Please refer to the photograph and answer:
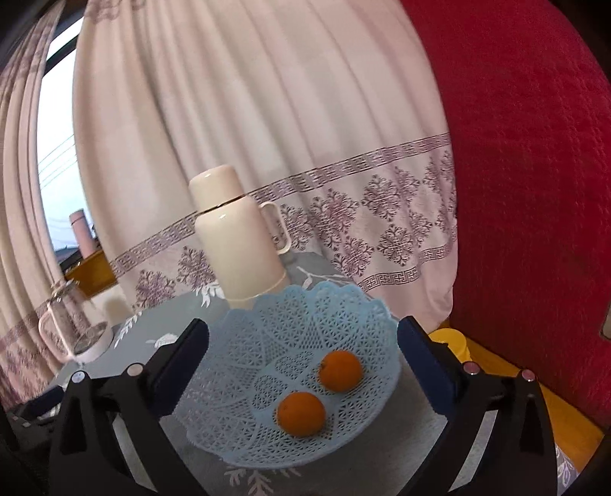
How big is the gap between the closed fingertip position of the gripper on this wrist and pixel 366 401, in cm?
9.6

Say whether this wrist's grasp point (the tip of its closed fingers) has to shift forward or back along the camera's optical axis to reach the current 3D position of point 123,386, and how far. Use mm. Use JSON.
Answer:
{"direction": "back", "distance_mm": 80}

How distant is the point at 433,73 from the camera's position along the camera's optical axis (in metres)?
0.674

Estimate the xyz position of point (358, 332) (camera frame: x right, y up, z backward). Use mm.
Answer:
(56, -82, -225)

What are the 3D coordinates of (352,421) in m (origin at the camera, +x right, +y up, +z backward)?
(0.036, -0.124, -0.137)

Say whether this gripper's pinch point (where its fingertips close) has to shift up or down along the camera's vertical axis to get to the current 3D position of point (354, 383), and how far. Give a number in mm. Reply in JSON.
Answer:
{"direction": "down", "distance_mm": 74}

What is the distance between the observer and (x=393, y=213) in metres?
0.684

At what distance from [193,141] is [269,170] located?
0.231 meters

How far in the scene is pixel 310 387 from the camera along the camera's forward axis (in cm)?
20.0

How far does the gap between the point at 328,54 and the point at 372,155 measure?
1.186 feet

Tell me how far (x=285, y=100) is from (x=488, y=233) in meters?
0.842

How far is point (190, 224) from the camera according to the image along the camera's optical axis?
1.830 ft

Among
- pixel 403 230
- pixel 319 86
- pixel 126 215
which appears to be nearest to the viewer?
pixel 126 215

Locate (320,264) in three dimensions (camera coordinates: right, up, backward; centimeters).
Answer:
(3.6, -2.6, -48.8)

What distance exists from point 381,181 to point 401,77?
45.0 centimetres

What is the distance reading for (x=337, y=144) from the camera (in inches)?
25.54

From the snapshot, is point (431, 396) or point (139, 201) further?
point (139, 201)

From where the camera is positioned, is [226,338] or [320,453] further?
[226,338]

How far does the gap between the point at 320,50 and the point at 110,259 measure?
0.873 metres

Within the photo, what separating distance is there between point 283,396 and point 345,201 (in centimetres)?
60.5

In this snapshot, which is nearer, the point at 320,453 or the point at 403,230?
the point at 320,453

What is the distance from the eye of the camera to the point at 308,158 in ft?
1.823

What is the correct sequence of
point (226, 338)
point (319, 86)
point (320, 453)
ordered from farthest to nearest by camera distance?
point (319, 86) > point (226, 338) > point (320, 453)

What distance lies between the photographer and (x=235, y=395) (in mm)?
210

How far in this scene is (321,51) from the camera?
1.750ft

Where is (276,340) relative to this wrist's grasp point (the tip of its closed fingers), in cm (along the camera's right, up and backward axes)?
(-3.4, -7.3, -14.3)

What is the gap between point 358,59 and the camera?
0.573 meters
